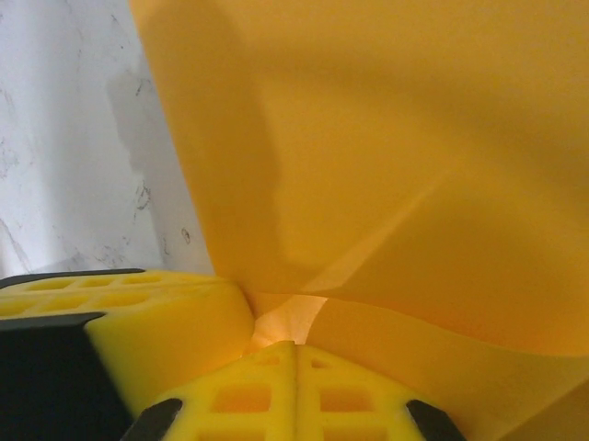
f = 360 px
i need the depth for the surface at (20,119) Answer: Somewhere near 19.8 centimetres.
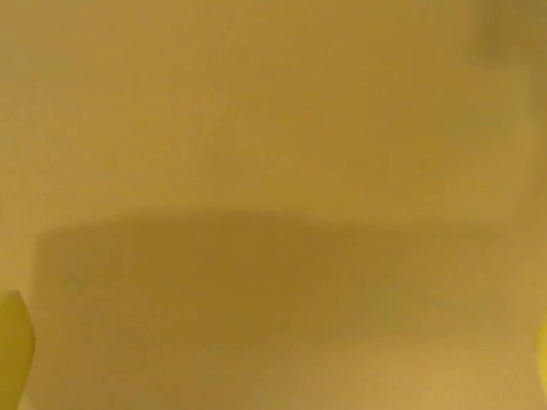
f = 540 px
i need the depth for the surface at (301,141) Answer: Somewhere near 10.0 centimetres.
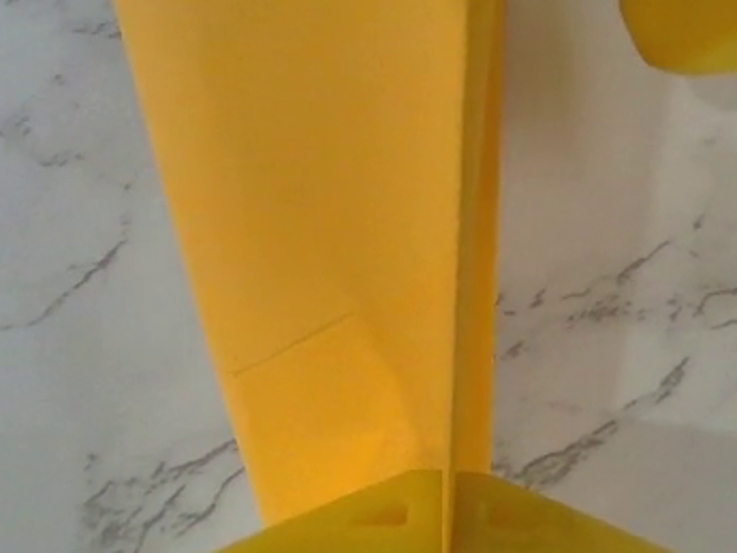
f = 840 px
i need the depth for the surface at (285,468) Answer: Somewhere near 11.7 centimetres.
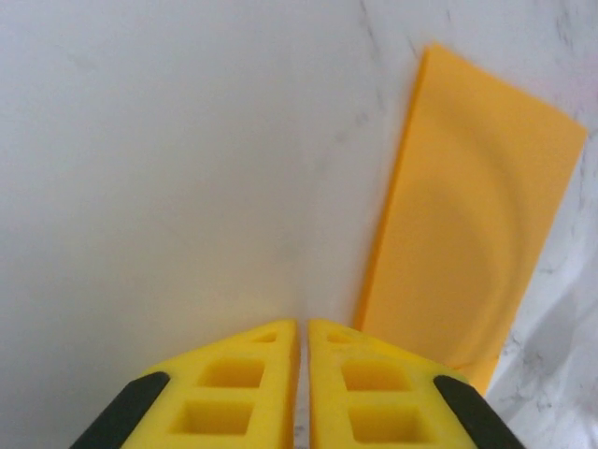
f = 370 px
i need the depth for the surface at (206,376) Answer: Somewhere near 6.8 centimetres.
